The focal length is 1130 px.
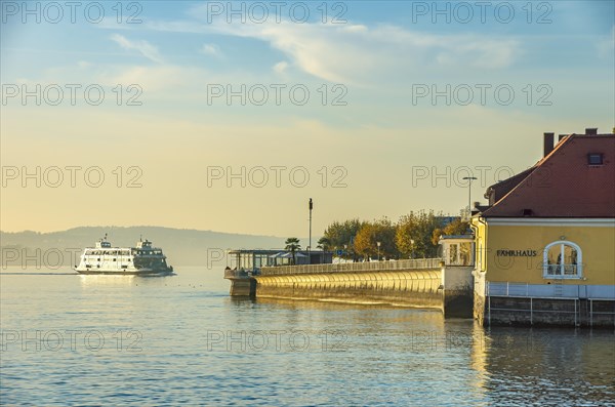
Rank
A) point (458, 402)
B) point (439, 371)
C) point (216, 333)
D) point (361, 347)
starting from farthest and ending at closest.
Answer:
point (216, 333)
point (361, 347)
point (439, 371)
point (458, 402)

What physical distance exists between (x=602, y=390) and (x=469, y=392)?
4176 millimetres

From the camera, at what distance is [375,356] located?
4662 centimetres

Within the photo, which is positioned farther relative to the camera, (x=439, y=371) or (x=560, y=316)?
(x=560, y=316)

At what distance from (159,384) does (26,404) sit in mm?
5235

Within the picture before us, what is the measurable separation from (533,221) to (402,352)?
41.3 ft

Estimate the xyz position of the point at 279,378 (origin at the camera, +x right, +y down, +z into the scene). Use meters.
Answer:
(-0.98, 6.07, 39.28)

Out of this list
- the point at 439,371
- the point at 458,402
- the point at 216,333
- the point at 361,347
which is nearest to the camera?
the point at 458,402

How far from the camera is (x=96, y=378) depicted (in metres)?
39.6

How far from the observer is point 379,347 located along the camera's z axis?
167 feet

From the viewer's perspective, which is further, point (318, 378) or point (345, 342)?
point (345, 342)

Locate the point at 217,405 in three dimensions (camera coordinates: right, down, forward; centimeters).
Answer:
(-264, 595, 3344)

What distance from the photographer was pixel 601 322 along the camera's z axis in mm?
55312

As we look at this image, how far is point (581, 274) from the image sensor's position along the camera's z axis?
2218 inches

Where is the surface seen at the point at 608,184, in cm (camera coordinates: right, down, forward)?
(1550, -100, 5844)

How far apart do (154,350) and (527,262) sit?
19244 mm

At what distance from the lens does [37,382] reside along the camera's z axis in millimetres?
38625

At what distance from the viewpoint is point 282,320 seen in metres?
73.4

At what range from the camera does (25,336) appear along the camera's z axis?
198ft

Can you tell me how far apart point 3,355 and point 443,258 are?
35.9 metres

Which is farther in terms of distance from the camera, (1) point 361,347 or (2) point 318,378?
(1) point 361,347

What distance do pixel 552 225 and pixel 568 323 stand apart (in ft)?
16.4

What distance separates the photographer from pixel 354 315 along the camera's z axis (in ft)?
255
